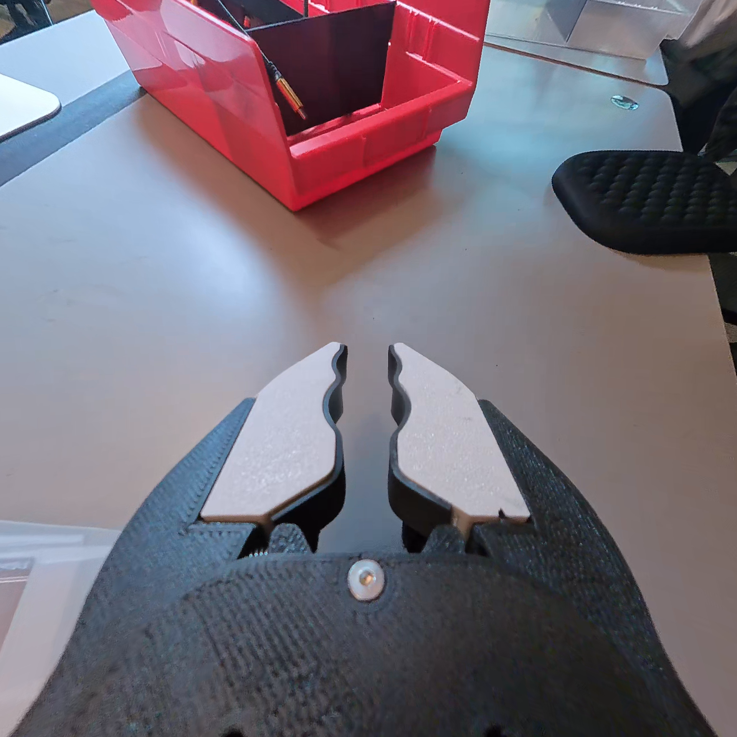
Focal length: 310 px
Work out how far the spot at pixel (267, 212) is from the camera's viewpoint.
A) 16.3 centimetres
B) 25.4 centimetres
B) 25.4 centimetres
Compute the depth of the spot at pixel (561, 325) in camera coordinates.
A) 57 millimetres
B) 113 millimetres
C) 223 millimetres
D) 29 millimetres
C) 223 millimetres
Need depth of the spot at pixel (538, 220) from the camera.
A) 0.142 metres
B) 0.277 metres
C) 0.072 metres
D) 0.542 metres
B) 0.277 metres
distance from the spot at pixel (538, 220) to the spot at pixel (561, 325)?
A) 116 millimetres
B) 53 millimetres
A) 116 millimetres
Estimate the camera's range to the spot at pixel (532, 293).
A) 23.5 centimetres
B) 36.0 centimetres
A) 23.5 centimetres
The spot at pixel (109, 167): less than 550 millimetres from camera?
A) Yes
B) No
A) Yes
